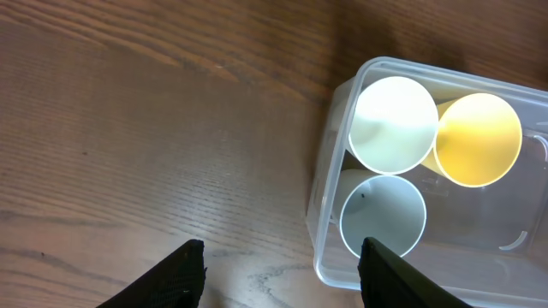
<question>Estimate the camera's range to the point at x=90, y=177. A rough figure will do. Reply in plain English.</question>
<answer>The range from the camera to the point at x=90, y=177 is 0.29 m.</answer>
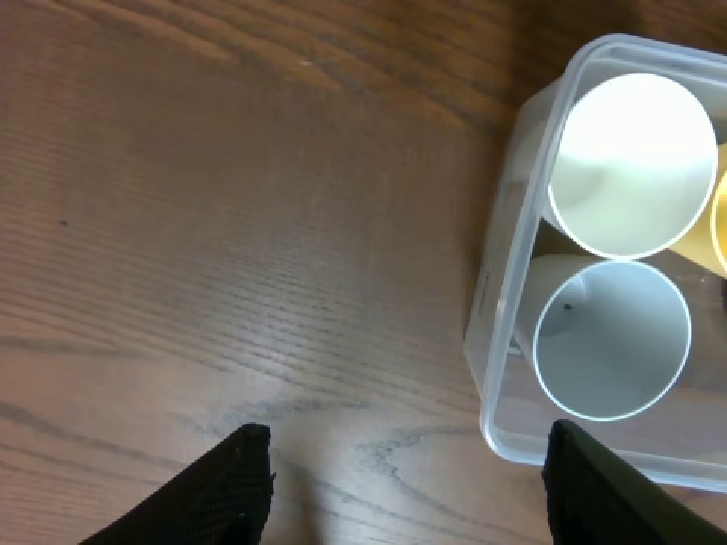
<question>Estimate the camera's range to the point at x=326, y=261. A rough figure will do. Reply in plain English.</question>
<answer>The range from the camera to the point at x=326, y=261 is 0.30 m.</answer>
